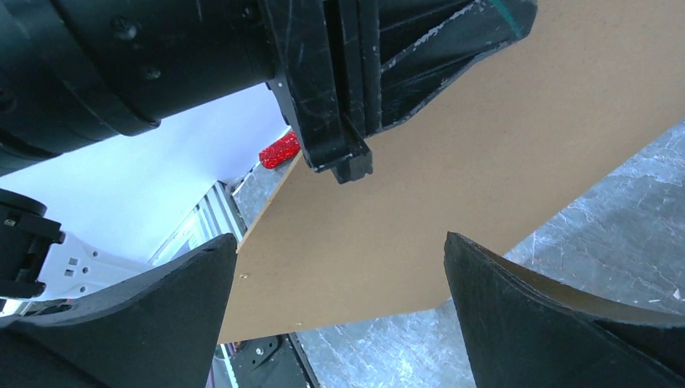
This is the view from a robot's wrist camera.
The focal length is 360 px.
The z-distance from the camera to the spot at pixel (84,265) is 35 centimeters.
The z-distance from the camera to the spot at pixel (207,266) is 12 centimeters.
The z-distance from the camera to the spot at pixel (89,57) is 7 centimeters.
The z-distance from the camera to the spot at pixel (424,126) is 19 centimeters.
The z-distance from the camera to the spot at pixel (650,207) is 35 centimeters.
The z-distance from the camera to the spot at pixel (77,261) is 34 centimeters.
